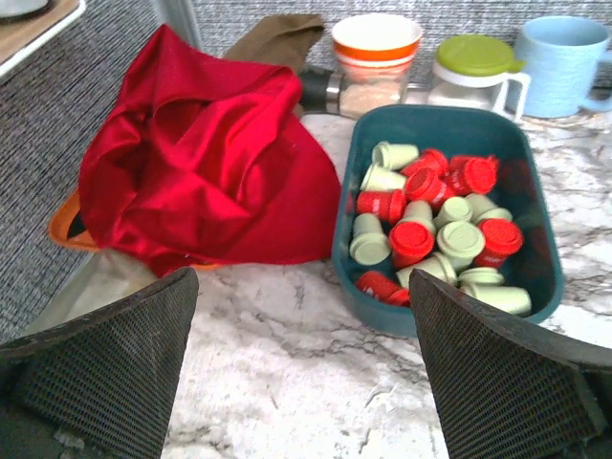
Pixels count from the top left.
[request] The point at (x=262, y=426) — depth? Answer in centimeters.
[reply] 27.2
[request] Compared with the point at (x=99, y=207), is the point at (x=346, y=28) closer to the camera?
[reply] No
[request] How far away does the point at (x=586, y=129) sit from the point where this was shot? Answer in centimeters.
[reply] 44.9
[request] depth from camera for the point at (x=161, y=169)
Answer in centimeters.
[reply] 35.0
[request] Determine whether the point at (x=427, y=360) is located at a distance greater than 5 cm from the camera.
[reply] Yes
